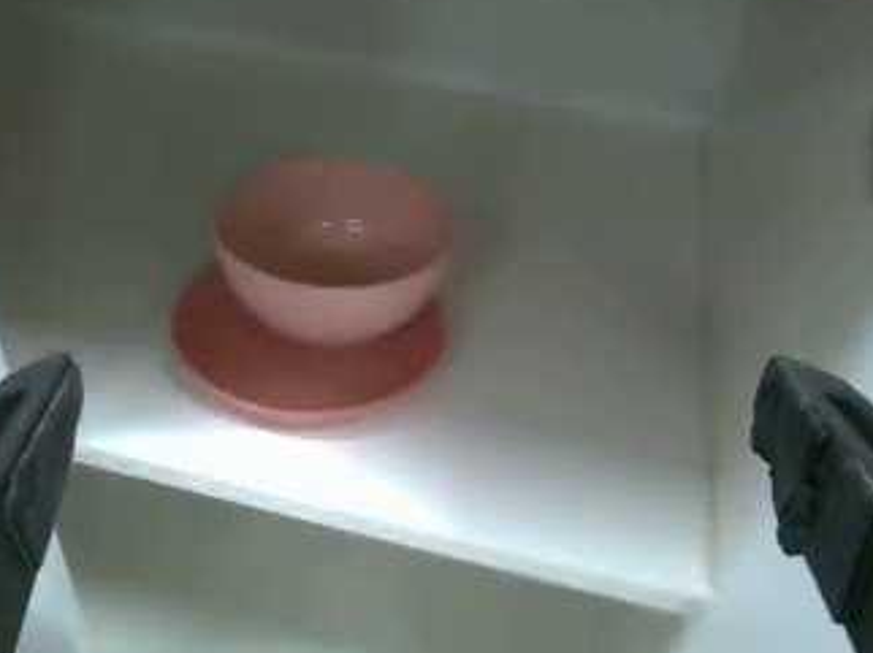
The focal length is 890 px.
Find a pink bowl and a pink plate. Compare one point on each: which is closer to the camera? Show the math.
Pink bowl: pixel (332, 226), depth ≈ 56.1 cm
Pink plate: pixel (296, 386), depth ≈ 49.3 cm
Depths: 49.3 < 56.1
Closer: pink plate
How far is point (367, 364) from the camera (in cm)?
50.2
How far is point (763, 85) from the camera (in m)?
0.58
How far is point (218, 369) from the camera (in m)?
0.50
